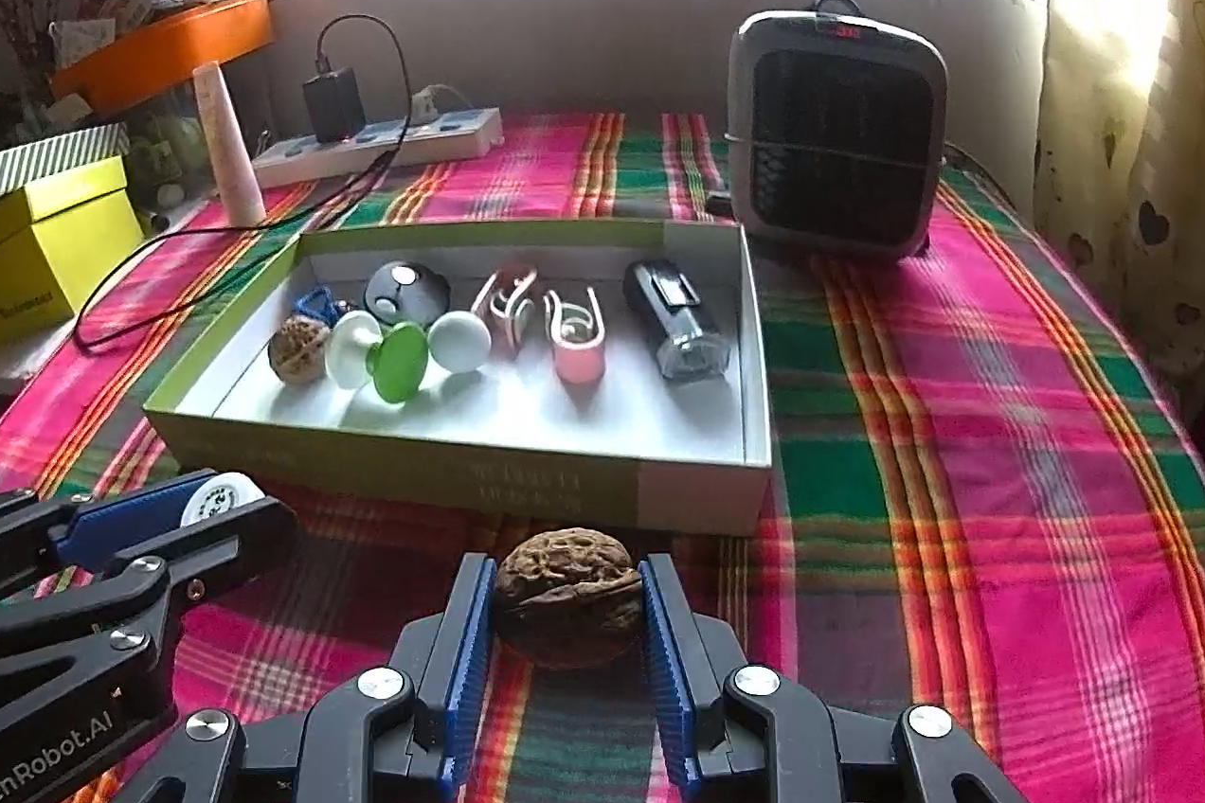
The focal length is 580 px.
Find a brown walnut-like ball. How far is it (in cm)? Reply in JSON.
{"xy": [566, 603], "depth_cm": 10.3}
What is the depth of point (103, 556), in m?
0.119
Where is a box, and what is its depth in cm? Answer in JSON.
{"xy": [420, 445], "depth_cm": 17.5}
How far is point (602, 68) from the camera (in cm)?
54.5
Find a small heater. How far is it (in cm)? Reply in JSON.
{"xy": [836, 103], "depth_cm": 23.1}
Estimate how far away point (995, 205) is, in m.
0.358
